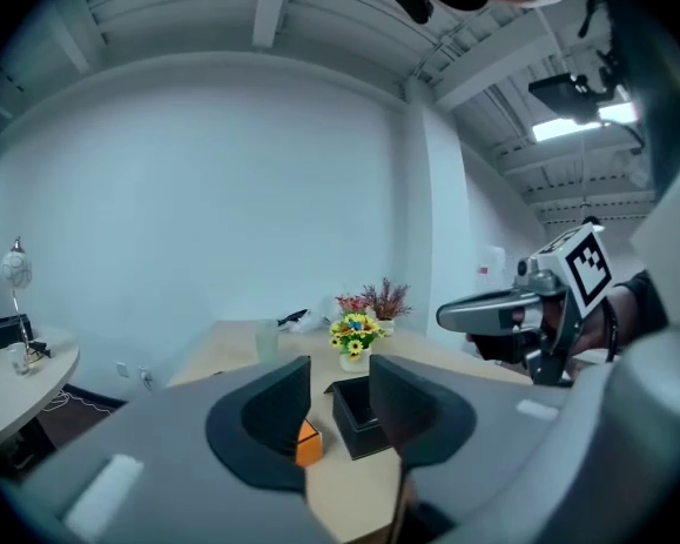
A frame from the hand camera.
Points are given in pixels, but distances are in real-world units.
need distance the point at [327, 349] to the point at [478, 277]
160 centimetres

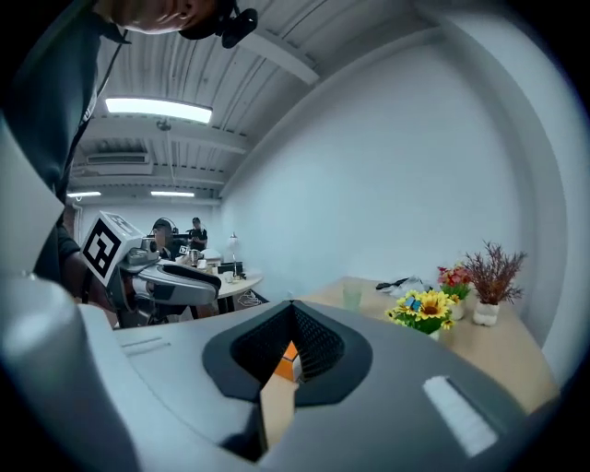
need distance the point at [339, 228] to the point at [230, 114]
232 centimetres

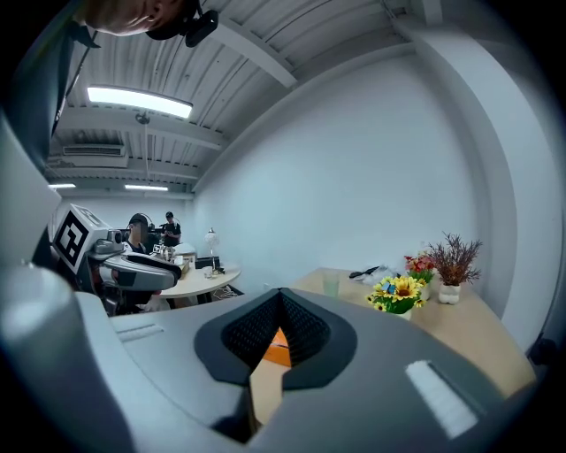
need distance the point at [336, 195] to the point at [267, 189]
84 centimetres

